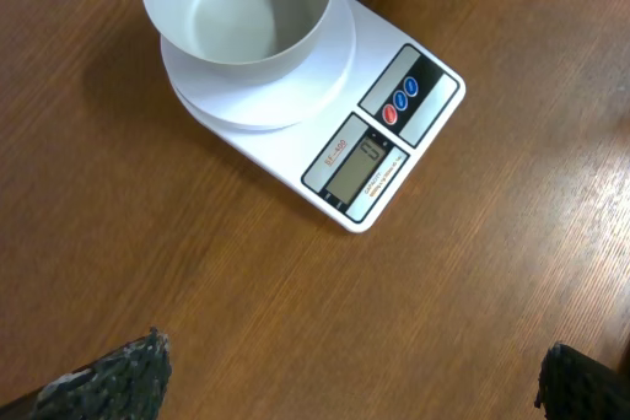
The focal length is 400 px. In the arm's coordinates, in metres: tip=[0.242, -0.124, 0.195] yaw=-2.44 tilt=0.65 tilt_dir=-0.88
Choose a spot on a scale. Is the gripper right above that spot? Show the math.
Scale: pixel (338, 127)
Spot straight below the gripper: (356, 319)
Offset right in the picture ≈ -0.015 m
Offset up in the picture ≈ 0.141 m
Picture right, in the arm's axes = (cos(yaw), sin(yaw)) = (cos(-2.44), sin(-2.44)) = (-0.764, -0.645)
Picture up, in the arm's axes = (-sin(yaw), cos(yaw)) = (0.645, -0.764)
Move = offset right × picture right + offset up × picture up = -0.015 × (-0.764, -0.645) + 0.141 × (0.645, -0.764) = (0.102, -0.098) m
New position = tip + move = (0.242, -0.124) + (0.102, -0.098) = (0.344, -0.222) m
Distance to move = √(0.102² + (-0.098)²) = 0.141 m
Lined up (within 0.02 m)? 0.141 ≥ 0.02, so no
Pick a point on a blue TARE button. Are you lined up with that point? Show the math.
Blue TARE button: pixel (400, 98)
Spot straight below the gripper: (356, 319)
Offset right in the picture ≈ 0.032 m
Offset up in the picture ≈ 0.168 m
Picture right, in the arm's axes = (cos(yaw), sin(yaw)) = (cos(-2.44), sin(-2.44)) = (-0.764, -0.645)
Picture up, in the arm's axes = (-sin(yaw), cos(yaw)) = (0.645, -0.764)
Move = offset right × picture right + offset up × picture up = 0.032 × (-0.764, -0.645) + 0.168 × (0.645, -0.764) = (0.084, -0.149) m
New position = tip + move = (0.242, -0.124) + (0.084, -0.149) = (0.326, -0.273) m
Distance to move = √(0.084² + (-0.149)²) = 0.171 m
Lined up (within 0.02 m)? 0.171 ≥ 0.02, so no
